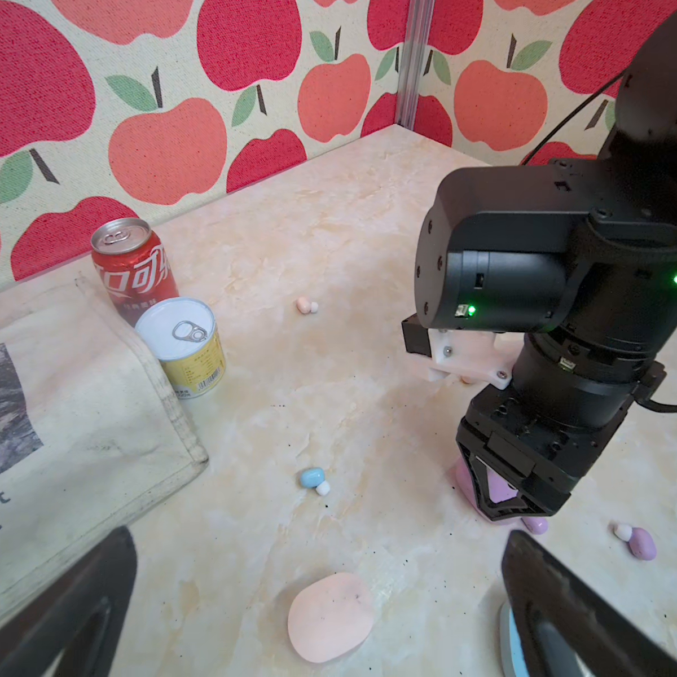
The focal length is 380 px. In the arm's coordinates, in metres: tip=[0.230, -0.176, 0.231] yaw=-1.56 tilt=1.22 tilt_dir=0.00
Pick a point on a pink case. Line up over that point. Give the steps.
Pink case: pixel (329, 615)
Going straight down, the gripper lands at: (316, 645)
Offset right in the image ≈ 0.008 m
Offset up in the image ≈ 0.014 m
Image right, in the arm's axes = (cos(yaw), sin(yaw)) = (cos(-1.56), sin(-1.56)) = (0.011, -1.000)
Image up, in the arm's axes = (-sin(yaw), cos(yaw)) = (1.000, 0.011)
Move = offset right · image right + offset up · image up = 0.008 · (0.011, -1.000) + 0.014 · (1.000, 0.011) = (0.014, -0.008) m
Goal = tip + move = (0.230, -0.176) + (0.014, -0.008) = (0.244, -0.184) m
Length of the move = √(0.014² + (-0.008)²) = 0.016 m
Lined up before the move (within 0.02 m)? 0.016 < 0.02, so yes
